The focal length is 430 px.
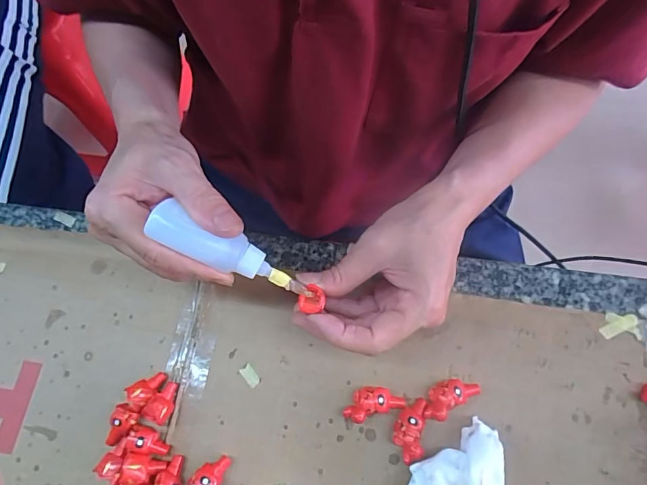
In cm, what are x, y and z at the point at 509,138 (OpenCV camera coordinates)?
(13.1, -7.3, 30.2)

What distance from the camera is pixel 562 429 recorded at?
273mm

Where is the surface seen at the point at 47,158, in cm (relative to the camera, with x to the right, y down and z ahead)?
(-42.5, -12.8, 65.9)

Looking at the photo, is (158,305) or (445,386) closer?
(445,386)

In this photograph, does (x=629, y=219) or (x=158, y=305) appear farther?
(x=629, y=219)

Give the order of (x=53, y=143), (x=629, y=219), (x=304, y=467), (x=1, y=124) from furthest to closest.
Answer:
1. (x=629, y=219)
2. (x=53, y=143)
3. (x=1, y=124)
4. (x=304, y=467)

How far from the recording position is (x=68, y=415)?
28.7cm

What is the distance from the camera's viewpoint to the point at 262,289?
1.014 ft

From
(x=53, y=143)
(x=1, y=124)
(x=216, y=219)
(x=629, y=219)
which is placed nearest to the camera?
(x=216, y=219)

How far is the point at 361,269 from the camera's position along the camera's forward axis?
25.8cm

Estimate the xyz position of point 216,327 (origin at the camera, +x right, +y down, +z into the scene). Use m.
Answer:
(-0.075, 0.060, 0.301)

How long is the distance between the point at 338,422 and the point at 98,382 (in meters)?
0.164

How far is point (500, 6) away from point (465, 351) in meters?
0.215

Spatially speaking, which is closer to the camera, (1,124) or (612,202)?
(1,124)

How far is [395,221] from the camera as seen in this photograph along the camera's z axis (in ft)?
0.852

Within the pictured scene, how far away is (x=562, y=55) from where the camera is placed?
29.7 centimetres

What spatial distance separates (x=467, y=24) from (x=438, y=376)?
216 mm

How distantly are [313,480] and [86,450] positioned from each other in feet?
0.486

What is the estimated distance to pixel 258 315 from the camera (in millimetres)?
304

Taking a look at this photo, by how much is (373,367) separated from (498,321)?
0.093 meters

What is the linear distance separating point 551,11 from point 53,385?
39.9 centimetres

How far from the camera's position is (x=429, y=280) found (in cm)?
24.4

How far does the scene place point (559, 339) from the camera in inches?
11.54
